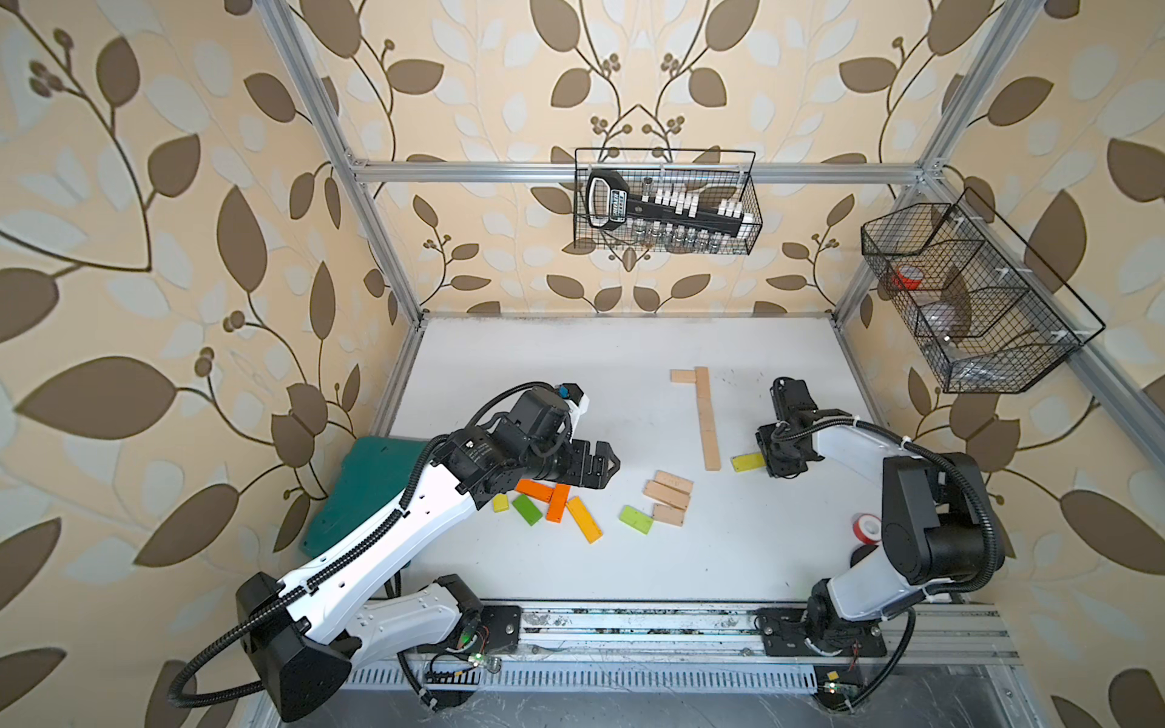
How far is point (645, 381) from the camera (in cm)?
108.5
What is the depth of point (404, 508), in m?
0.451
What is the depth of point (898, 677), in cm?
70.3
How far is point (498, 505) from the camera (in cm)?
88.6
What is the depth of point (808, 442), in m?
0.685
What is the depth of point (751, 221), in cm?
83.6
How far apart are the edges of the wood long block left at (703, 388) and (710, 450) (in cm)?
15.4
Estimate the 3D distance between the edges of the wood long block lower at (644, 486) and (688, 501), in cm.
9.2
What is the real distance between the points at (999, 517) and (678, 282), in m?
0.795
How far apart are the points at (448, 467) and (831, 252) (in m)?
1.037
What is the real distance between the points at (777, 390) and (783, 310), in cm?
55.1
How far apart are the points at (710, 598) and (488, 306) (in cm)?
89.2
